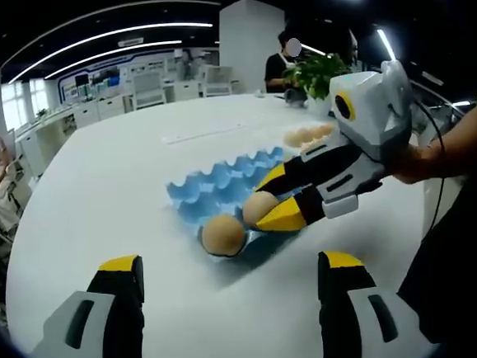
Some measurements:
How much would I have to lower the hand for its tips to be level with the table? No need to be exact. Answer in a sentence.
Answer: The tips are 70 mm up.
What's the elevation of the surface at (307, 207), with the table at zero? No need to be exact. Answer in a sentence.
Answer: It's 81 mm up.
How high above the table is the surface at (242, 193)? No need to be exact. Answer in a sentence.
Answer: It's 24 mm up.
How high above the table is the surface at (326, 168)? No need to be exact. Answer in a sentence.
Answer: Its height is 90 mm.
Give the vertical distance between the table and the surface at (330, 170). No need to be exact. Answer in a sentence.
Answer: Its height is 88 mm.
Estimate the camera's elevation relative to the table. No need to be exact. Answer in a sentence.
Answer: The camera is at 183 mm.
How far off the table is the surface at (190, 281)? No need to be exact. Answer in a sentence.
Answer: It's 0 mm up.
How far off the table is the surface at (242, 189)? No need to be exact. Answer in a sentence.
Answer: Its height is 27 mm.
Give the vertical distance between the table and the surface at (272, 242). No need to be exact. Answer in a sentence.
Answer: It's 0 mm up.
